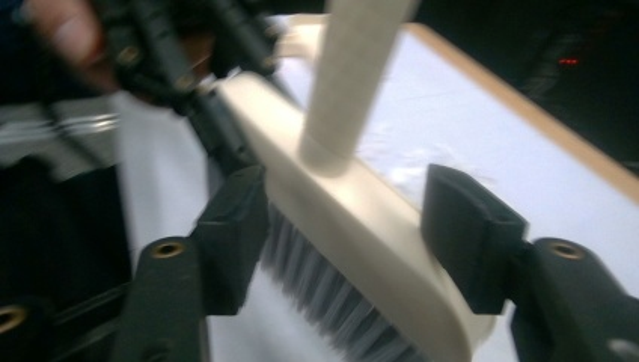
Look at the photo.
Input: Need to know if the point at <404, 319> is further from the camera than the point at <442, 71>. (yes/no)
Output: No
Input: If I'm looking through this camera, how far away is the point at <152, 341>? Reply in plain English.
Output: 4.8 cm or so.
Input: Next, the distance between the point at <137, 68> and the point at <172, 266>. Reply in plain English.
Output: approx 11.5 cm
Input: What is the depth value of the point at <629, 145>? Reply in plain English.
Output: That's 142.2 cm.
